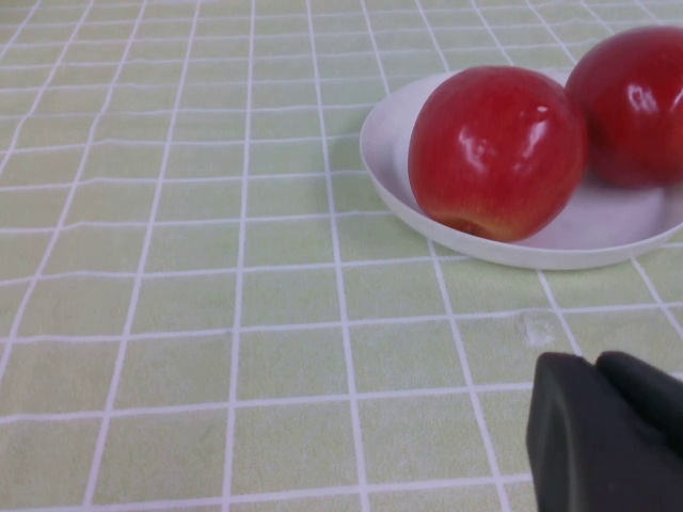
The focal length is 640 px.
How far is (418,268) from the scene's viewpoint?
12.41 inches

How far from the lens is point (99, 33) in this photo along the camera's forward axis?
531mm

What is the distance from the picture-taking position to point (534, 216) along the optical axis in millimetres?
290

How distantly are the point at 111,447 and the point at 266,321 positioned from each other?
82 mm

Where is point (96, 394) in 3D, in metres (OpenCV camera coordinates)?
(-0.097, 0.053, 0.263)

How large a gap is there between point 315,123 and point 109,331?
0.201 m

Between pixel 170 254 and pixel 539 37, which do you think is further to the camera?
pixel 539 37

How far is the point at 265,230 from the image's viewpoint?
33.9cm

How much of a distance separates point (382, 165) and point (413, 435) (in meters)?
0.174

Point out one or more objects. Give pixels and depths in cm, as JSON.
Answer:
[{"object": "white plate", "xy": [555, 255], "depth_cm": 29.5}]

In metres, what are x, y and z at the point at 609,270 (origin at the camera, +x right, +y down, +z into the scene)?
(0.131, 0.003, 0.311)

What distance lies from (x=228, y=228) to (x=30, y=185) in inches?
4.93

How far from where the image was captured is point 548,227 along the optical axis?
0.333 m

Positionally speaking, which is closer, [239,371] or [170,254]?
[239,371]

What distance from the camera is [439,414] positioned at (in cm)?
25.3

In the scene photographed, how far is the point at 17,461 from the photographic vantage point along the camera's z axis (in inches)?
9.48

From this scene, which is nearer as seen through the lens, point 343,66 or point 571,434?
point 571,434

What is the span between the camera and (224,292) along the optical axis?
305 mm
